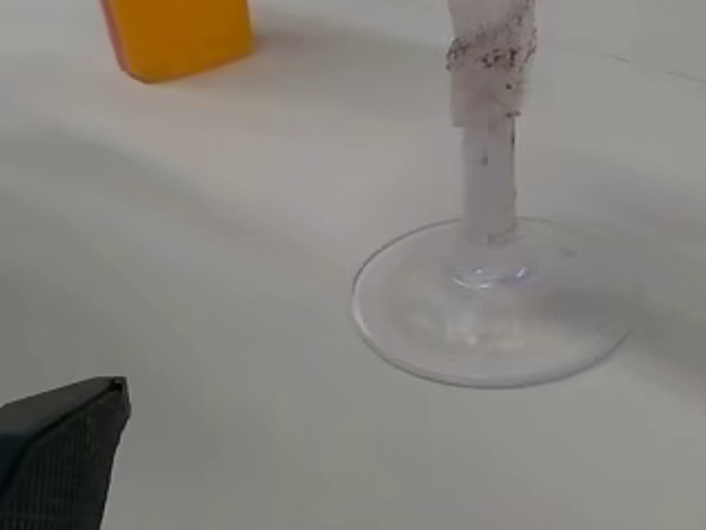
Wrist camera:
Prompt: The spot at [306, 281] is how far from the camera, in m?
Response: about 0.243 m

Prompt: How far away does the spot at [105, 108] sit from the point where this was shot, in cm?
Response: about 38.5 cm

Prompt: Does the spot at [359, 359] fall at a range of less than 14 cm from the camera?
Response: no

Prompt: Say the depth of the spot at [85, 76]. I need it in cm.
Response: about 42.2 cm

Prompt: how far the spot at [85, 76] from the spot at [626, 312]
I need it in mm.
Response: about 302 mm

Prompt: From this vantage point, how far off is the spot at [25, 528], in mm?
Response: about 70 mm

